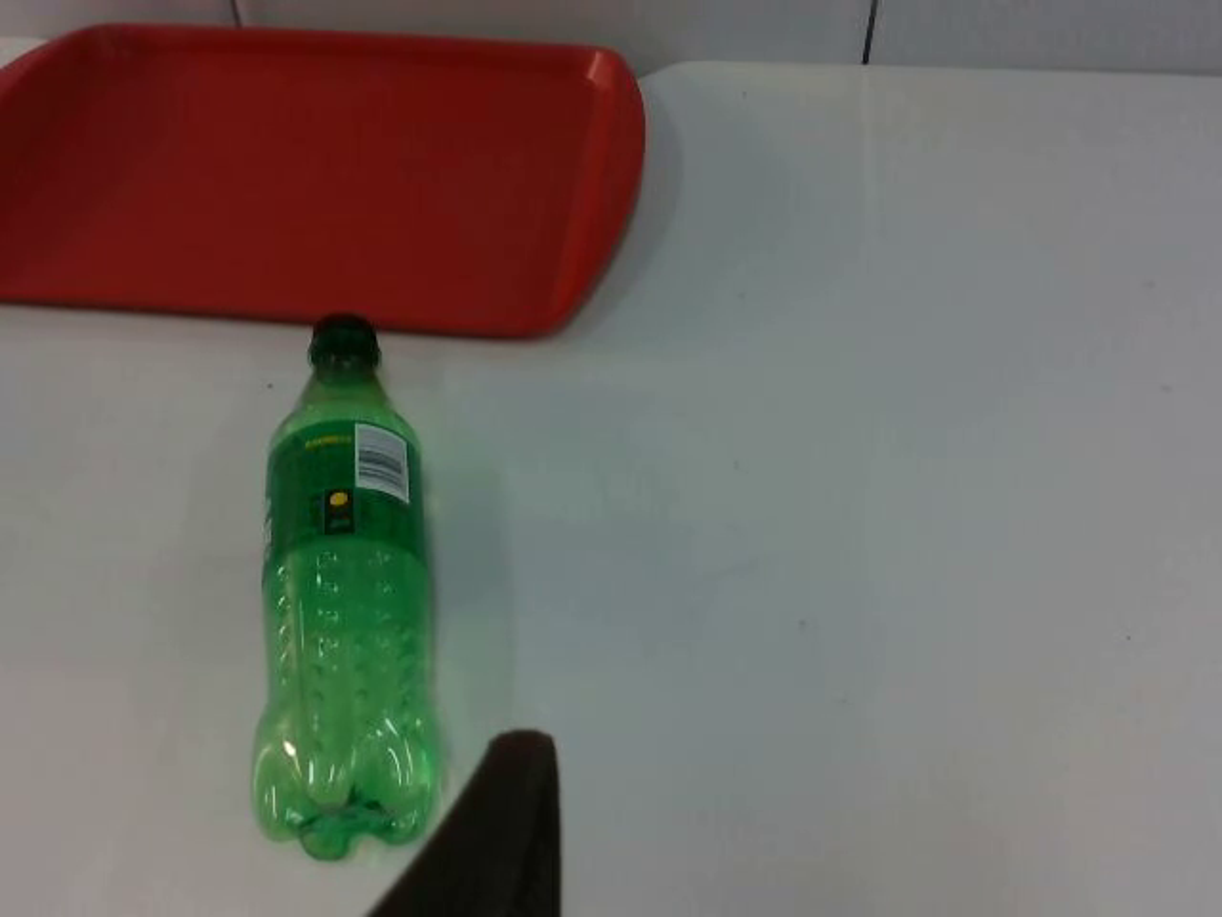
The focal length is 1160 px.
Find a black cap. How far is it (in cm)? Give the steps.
Pixel: (346, 339)
Edge pixels: (314, 339), (377, 341)
Span in the image = √((377 - 314)² + (341 - 339)²) = 63 px
Physical span ≈ 2.7 cm
Depth = focal length · physical span / span in the image = 1160 · 2.7 / 63 = 49.7 cm
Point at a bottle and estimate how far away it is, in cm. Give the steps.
Pixel: (346, 744)
Edge pixels: (262, 587), (428, 587)
Span in the image = 428 - 262 = 166 px
Physical span ≈ 6.0 cm
Depth = focal length · physical span / span in the image = 1160 · 6.0 / 166 = 41.9 cm
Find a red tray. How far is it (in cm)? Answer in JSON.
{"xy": [413, 182], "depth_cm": 65.5}
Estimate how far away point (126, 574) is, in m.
0.488
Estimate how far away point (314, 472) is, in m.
0.443
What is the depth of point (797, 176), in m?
0.660
